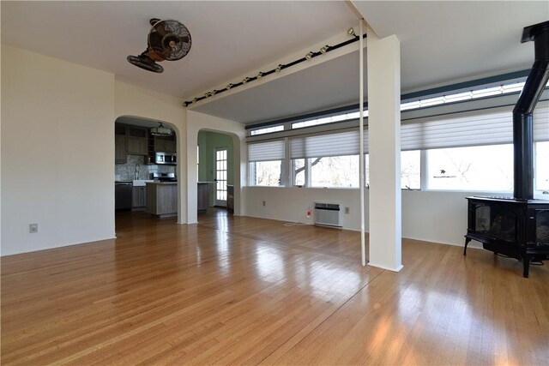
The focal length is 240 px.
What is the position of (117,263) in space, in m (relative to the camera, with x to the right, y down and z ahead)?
(-1.90, 0.98, 2.96)

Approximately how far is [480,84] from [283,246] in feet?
12.4

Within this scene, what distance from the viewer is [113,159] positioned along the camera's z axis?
428 centimetres

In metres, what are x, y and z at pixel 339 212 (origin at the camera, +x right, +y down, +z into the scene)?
(1.33, 0.60, 5.03)

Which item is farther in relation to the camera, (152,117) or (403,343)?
(152,117)

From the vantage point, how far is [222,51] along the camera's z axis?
3391mm

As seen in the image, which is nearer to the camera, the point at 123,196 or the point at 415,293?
the point at 415,293

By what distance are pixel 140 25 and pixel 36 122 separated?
86.3 inches

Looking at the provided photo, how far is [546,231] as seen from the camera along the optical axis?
8.43 ft

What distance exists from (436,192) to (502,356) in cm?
299

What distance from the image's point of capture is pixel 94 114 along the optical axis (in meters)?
4.06

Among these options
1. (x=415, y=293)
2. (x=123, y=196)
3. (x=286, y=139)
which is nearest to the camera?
(x=415, y=293)

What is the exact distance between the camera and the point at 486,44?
2807 millimetres

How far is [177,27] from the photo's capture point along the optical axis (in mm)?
2549

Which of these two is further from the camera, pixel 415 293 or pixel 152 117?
pixel 152 117

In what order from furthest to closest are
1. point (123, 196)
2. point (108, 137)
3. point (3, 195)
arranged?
point (123, 196)
point (108, 137)
point (3, 195)

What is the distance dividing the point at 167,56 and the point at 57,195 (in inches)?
110

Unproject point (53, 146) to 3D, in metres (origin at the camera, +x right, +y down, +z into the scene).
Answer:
(-3.30, -0.55, 3.65)

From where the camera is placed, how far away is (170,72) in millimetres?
4039

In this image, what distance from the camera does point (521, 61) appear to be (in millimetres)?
3182

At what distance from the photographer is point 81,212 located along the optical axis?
3924 mm

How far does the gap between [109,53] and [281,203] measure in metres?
4.36

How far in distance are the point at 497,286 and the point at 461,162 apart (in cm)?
219
